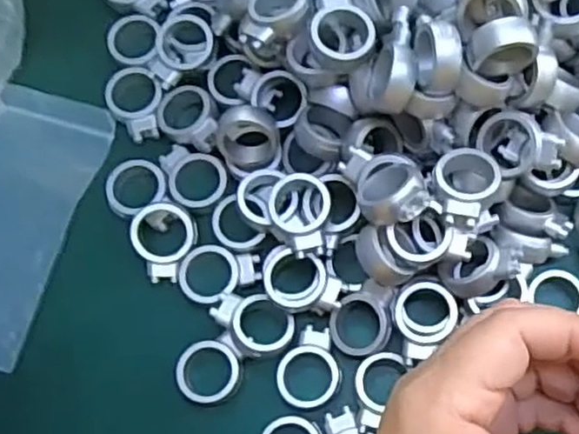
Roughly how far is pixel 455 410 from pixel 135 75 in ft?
0.716

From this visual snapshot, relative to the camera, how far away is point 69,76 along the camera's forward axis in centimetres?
34.6

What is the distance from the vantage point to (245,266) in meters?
0.296

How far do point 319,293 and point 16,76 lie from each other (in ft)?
0.583

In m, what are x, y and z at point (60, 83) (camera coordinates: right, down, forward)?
(-0.104, -0.061, 0.344)

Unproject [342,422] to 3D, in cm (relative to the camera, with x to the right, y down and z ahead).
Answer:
(2.2, 8.4, 27.1)

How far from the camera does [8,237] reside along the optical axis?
1.049 feet

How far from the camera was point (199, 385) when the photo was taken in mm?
285

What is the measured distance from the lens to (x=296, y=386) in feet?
0.935

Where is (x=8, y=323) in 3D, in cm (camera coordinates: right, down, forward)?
(-11.7, 4.6, 30.8)

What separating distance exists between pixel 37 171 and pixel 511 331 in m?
0.227

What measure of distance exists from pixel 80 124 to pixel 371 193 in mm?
147

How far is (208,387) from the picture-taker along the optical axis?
0.929 ft

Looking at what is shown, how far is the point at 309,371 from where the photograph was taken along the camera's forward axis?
0.287 meters

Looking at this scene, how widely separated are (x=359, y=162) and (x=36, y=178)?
149mm

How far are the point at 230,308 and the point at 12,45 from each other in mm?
161

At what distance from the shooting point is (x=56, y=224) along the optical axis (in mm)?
317

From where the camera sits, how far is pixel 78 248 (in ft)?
1.027
